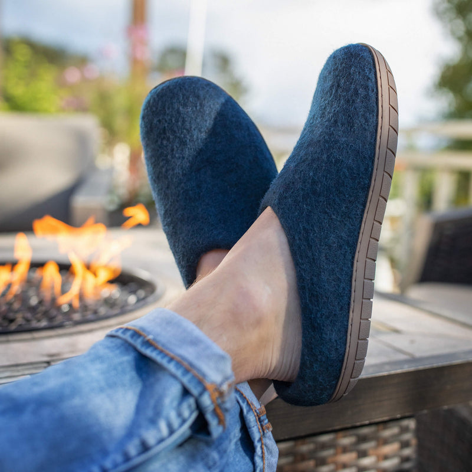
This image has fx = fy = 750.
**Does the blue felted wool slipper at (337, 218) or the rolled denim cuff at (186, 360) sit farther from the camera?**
the blue felted wool slipper

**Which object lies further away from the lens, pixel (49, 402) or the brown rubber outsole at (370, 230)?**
the brown rubber outsole at (370, 230)

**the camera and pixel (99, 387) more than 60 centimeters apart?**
no

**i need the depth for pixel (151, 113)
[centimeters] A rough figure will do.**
75 centimeters

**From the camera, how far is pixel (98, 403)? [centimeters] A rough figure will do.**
45 centimeters

